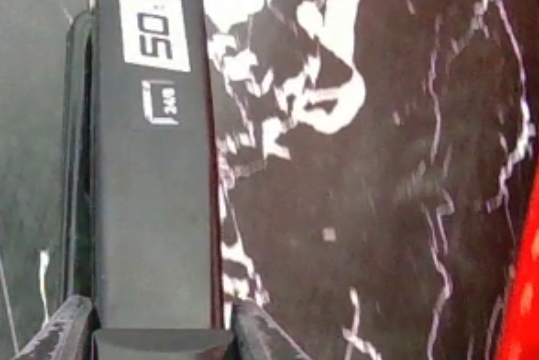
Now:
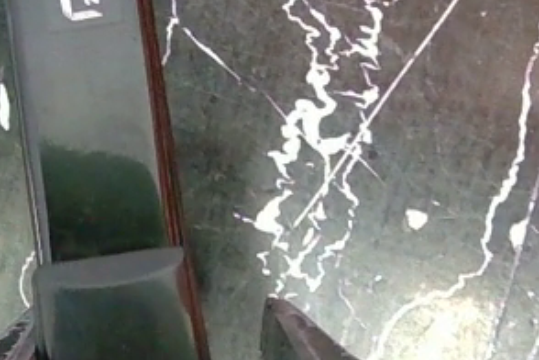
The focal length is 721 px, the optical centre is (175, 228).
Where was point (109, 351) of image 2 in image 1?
moved
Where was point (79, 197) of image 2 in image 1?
moved
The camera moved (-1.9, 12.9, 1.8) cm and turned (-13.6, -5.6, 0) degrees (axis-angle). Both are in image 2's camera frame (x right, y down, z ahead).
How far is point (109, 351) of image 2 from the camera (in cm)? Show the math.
Same point in image 1: it moved, so can't triangulate
Depth by eye ≈ 12.4 cm
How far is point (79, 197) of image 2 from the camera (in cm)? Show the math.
Same point in image 1: it moved, so can't triangulate
Depth by eye ≈ 13.4 cm
